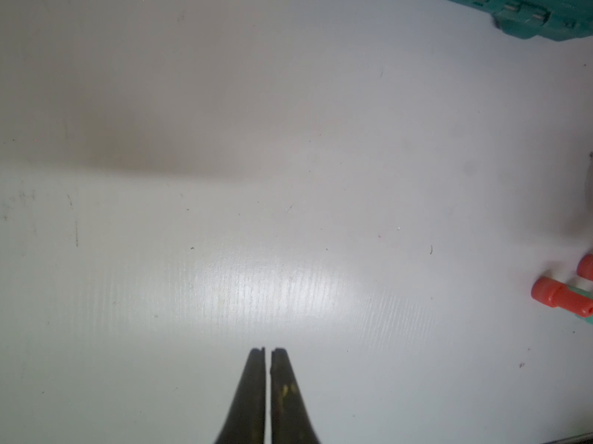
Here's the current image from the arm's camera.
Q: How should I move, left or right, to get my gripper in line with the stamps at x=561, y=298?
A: right
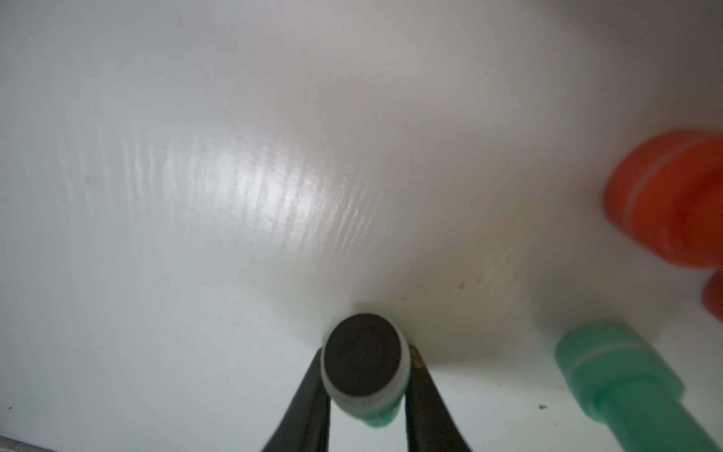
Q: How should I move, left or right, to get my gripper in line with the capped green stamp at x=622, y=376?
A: right
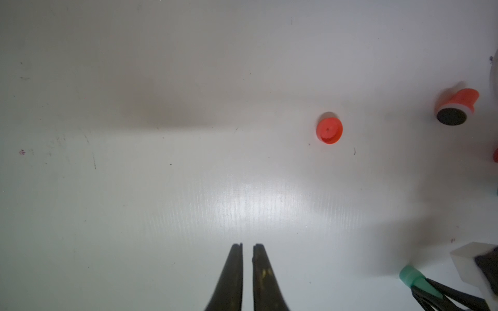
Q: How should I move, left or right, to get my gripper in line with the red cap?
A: right
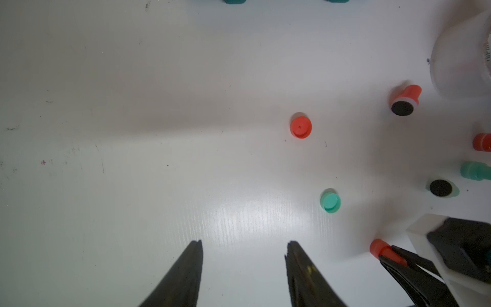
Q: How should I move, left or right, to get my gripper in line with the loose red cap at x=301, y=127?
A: right
